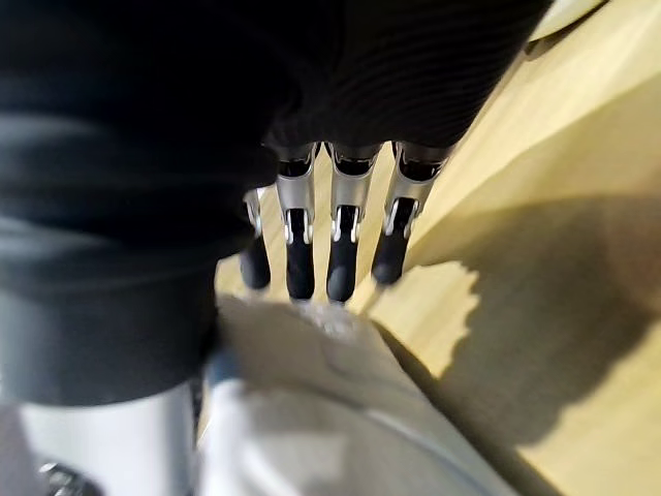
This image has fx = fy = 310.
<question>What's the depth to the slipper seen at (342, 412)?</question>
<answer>Approx. 8.4 centimetres</answer>
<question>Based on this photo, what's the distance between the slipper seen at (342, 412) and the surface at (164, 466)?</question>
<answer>Approx. 4.3 centimetres</answer>
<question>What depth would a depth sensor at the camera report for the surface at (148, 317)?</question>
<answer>Approx. 5.5 centimetres</answer>
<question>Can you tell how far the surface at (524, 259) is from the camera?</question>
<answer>Approx. 11.9 centimetres</answer>
